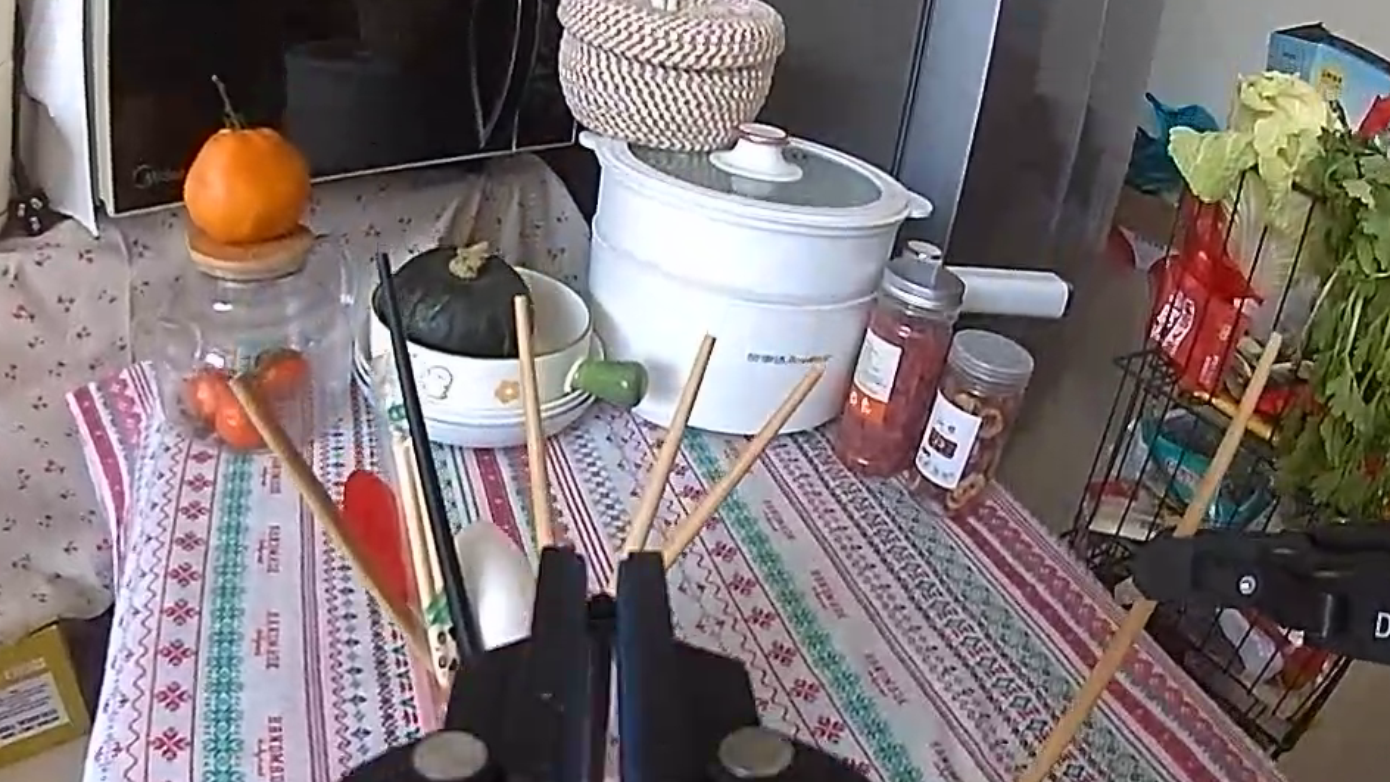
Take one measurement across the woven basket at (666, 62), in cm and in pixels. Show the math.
Physical size ≈ 15.0 cm
Edges: (563, 25), (766, 93)
Size in pixels = √((766 - 563)² + (93 - 25)²) = 214 px
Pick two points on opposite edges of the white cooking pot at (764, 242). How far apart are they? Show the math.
Physical size ≈ 20.3 cm
Edges: (590, 286), (881, 273)
Size in pixels = √((881 - 590)² + (286 - 273)²) = 291 px
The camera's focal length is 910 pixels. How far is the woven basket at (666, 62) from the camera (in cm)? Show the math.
Depth = focal length · physical size / size in pixels = 910 · 15.0 / 214 = 63.8 cm
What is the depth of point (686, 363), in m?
0.60
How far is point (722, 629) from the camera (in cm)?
46.6
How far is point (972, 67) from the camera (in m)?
0.72
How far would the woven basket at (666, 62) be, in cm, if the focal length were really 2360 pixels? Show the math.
Depth = focal length · physical size / size in pixels = 2360 · 15.0 / 214 = 165.4 cm
